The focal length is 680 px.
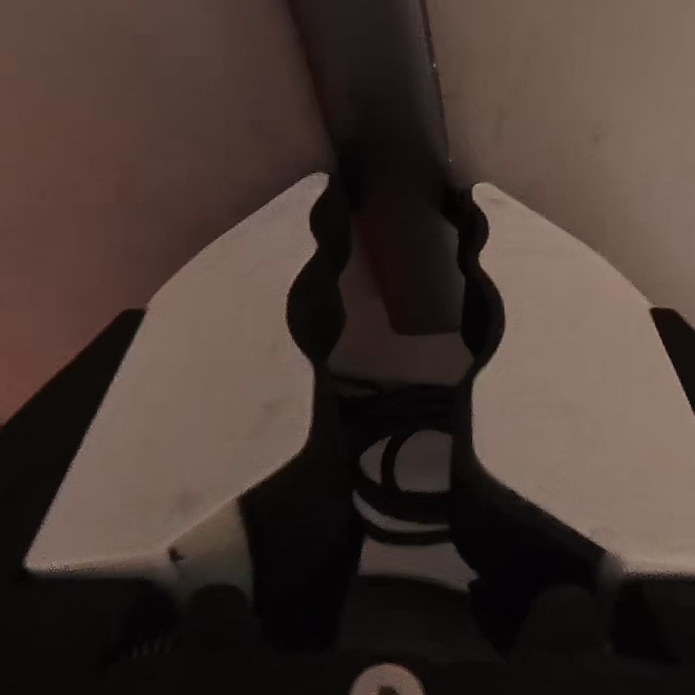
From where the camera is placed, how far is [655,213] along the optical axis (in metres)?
0.15

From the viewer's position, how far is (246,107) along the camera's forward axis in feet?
0.41

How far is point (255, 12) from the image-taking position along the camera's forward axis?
110 millimetres

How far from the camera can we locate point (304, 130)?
0.13m

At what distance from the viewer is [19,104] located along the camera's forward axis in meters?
0.13

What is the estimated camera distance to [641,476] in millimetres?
72

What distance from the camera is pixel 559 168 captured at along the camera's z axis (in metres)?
0.14
